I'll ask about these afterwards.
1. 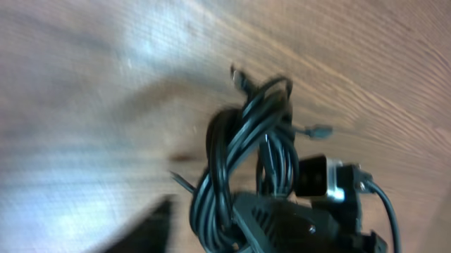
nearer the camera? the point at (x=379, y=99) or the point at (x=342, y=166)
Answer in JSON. {"result": "point at (x=342, y=166)"}
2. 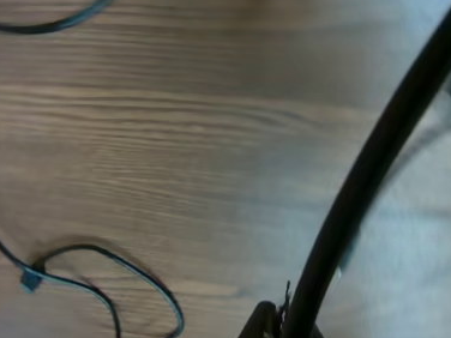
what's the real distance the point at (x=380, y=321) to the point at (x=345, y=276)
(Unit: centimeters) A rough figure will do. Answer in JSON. {"result_cm": 5}
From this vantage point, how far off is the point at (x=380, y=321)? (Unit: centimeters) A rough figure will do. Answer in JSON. {"result_cm": 30}
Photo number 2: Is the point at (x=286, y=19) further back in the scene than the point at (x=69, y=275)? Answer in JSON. {"result": false}
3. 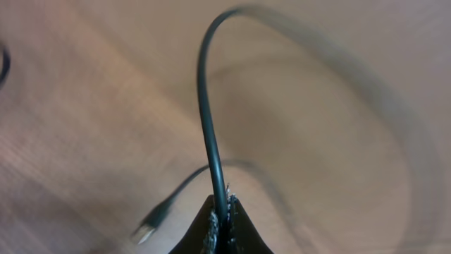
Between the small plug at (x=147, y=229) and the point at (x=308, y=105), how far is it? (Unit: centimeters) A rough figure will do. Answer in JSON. {"result_cm": 20}
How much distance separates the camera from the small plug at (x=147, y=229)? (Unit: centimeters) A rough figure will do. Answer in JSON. {"result_cm": 22}
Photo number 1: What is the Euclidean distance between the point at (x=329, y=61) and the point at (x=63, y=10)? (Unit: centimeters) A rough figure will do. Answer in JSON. {"result_cm": 31}
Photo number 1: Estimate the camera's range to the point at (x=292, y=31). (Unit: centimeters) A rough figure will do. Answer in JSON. {"result_cm": 28}
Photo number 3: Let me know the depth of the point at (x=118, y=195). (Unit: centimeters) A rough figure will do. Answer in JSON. {"result_cm": 23}
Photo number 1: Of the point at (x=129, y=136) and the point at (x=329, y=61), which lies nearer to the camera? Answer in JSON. {"result": "point at (x=129, y=136)"}
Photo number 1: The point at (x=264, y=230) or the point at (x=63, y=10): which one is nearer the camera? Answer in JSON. {"result": "point at (x=264, y=230)"}
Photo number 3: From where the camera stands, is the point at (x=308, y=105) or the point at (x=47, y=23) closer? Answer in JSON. {"result": "point at (x=308, y=105)"}
